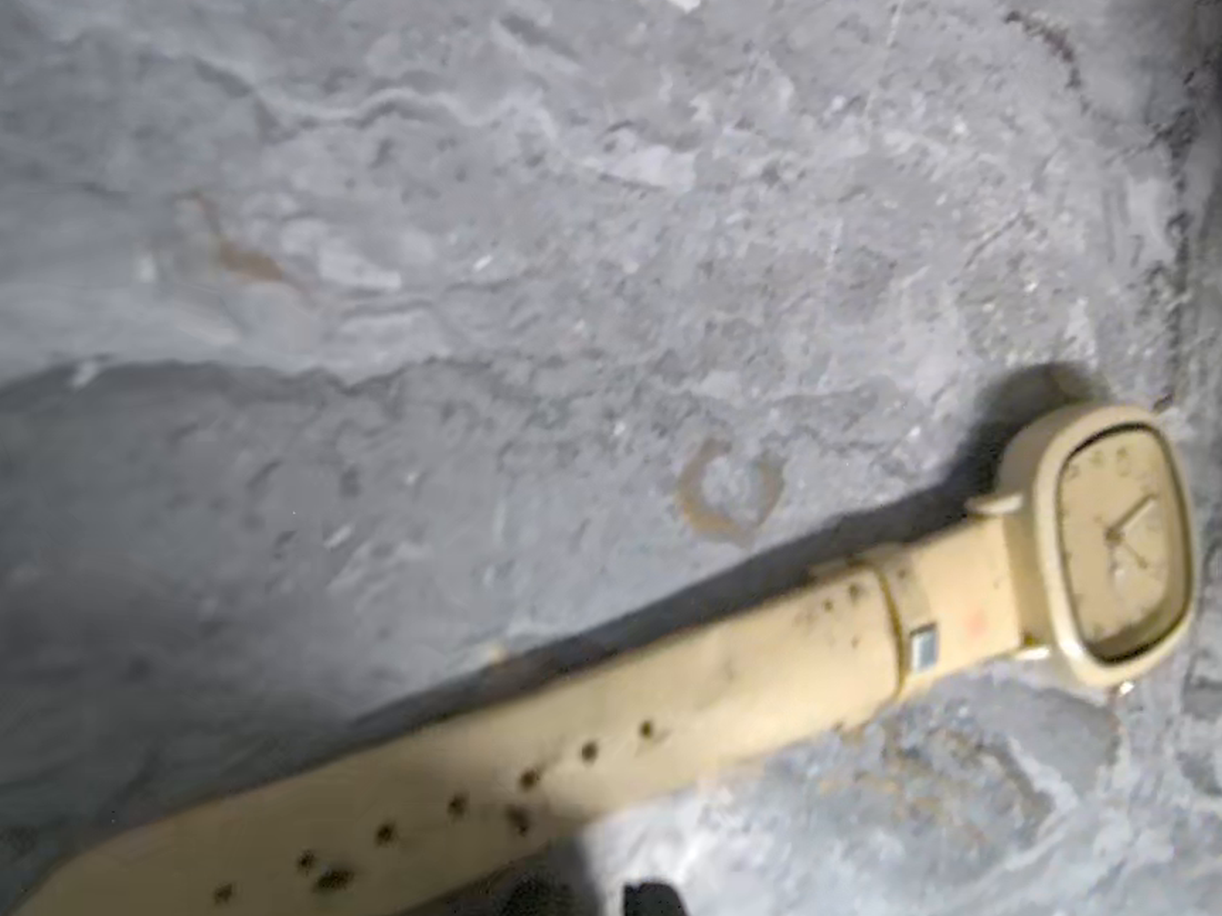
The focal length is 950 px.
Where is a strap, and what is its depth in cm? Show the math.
Location: (446, 821)
Endpoints: (471, 713), (524, 856)
Span in pixels = sqrt((524 - 471)**2 + (856 - 713)**2) = 153 px
True span ~ 1.5 cm
Depth = focal length * true span / span in pixels = 950 * 1.5 / 153 = 9.3 cm
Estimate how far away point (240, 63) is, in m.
0.09
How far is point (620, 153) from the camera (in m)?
0.11
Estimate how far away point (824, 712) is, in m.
0.11
